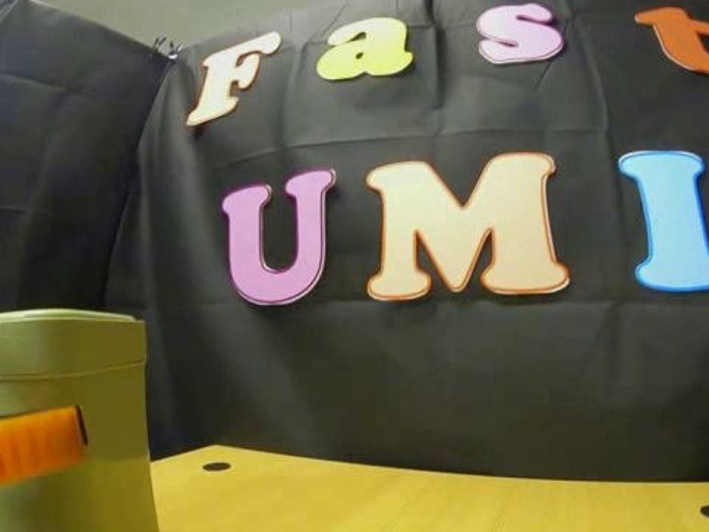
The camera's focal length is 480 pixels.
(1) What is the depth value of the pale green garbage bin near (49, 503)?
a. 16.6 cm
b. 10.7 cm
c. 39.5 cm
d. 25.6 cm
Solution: d
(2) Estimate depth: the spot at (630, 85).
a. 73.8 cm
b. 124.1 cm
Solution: a
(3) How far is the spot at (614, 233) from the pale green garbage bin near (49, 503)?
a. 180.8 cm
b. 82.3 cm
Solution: b
